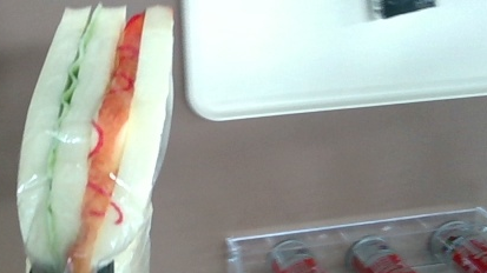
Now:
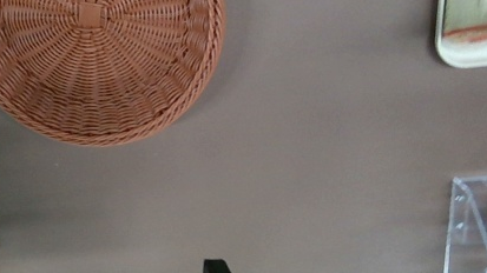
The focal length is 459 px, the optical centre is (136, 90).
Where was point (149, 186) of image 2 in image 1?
out of view
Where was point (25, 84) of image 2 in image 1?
out of view
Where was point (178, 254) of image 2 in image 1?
out of view
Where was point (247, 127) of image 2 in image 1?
[0, 186]
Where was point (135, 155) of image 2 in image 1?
out of view
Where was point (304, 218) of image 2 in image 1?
out of view
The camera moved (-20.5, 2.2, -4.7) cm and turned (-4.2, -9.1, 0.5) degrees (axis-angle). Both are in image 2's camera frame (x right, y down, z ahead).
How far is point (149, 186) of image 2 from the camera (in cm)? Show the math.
Same point in image 1: out of view, so can't triangulate
Depth by eye ≈ 61.4 cm
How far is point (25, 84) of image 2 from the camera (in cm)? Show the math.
Same point in image 1: out of view, so can't triangulate
Depth by eye ≈ 55.1 cm
